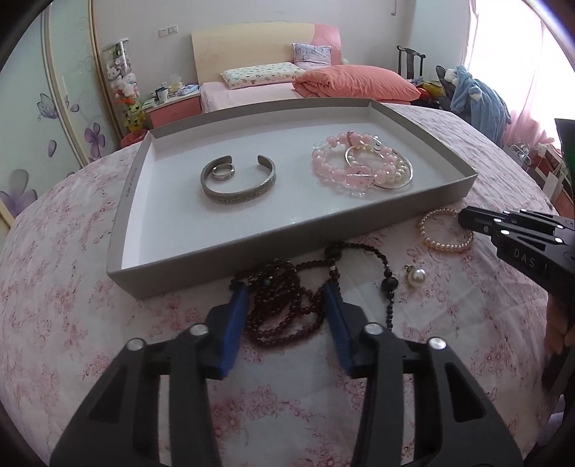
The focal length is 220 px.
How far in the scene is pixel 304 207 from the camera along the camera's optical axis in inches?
6.61

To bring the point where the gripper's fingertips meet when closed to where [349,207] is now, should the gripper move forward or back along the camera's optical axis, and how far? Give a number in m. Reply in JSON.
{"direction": "forward", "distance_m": 0.038}

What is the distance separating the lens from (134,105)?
1.30 meters

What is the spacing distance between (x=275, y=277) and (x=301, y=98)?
0.24 meters

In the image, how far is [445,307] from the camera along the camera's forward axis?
11.5 cm

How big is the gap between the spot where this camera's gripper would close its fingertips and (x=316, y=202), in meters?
0.08

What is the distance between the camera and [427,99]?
61.89 inches

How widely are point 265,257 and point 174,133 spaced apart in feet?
0.69

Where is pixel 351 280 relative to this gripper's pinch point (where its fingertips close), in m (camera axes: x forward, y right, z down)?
(0.000, 0.040, -0.007)

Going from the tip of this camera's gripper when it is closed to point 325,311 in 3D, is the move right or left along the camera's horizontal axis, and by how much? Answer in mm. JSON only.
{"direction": "right", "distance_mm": 21}

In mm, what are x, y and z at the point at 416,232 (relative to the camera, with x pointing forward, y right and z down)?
(155, 103, -1)

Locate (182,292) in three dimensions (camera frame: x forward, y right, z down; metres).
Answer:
(0.124, -0.065, 0.037)

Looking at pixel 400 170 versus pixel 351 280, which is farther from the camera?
pixel 400 170

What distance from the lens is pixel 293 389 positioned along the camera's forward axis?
92 millimetres

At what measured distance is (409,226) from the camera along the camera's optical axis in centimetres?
15.9

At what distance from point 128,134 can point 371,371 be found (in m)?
2.28

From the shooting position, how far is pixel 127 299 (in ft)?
0.39

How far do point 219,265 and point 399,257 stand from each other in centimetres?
11.9

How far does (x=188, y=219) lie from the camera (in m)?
0.16

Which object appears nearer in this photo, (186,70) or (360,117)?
(360,117)

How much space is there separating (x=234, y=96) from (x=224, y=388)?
61.07 inches

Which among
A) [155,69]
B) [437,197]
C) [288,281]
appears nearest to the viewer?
[288,281]

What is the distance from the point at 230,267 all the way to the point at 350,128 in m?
0.24

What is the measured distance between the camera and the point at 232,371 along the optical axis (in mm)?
97

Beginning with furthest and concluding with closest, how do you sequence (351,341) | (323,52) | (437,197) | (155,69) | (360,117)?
1. (323,52)
2. (155,69)
3. (360,117)
4. (437,197)
5. (351,341)

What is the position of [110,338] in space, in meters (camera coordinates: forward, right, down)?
(0.098, -0.117, 0.069)

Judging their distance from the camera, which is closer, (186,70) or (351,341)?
(351,341)
